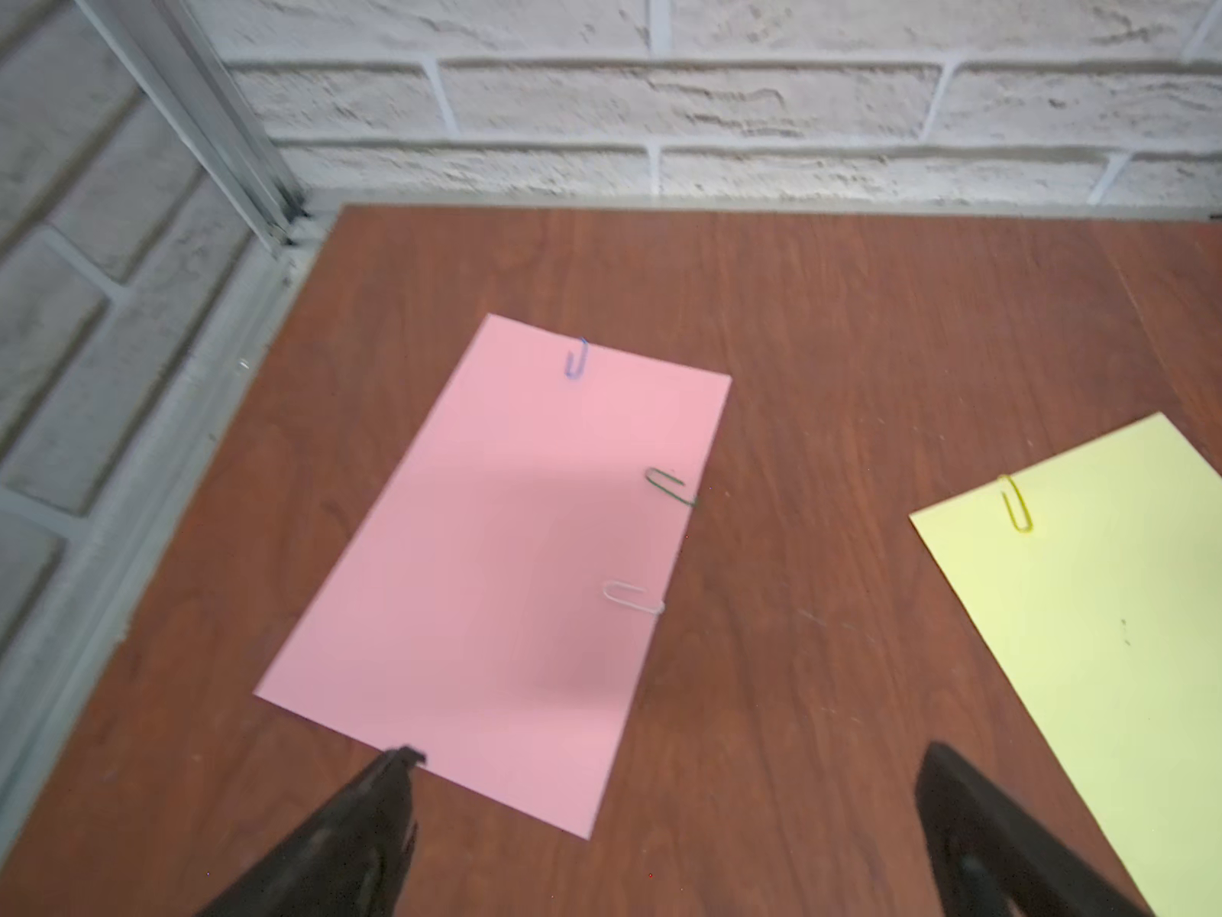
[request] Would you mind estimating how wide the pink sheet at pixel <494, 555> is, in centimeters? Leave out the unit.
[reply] 16
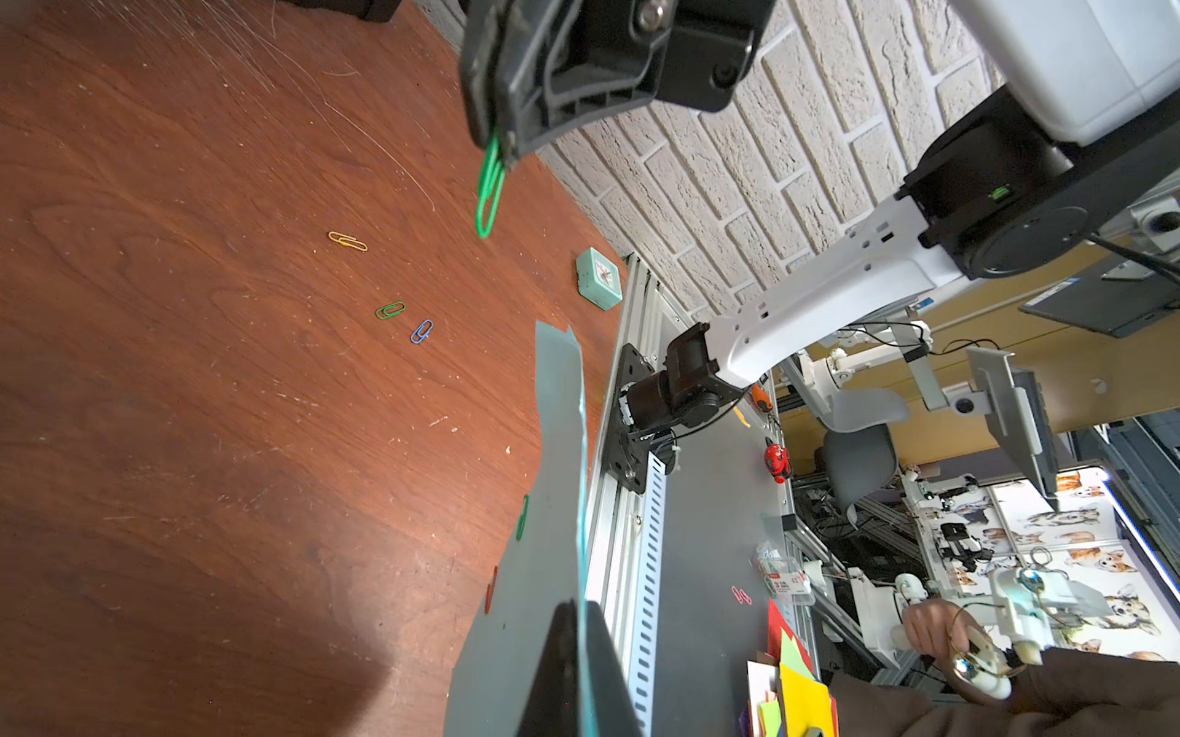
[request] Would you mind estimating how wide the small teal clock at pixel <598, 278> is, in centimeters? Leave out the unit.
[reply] 8
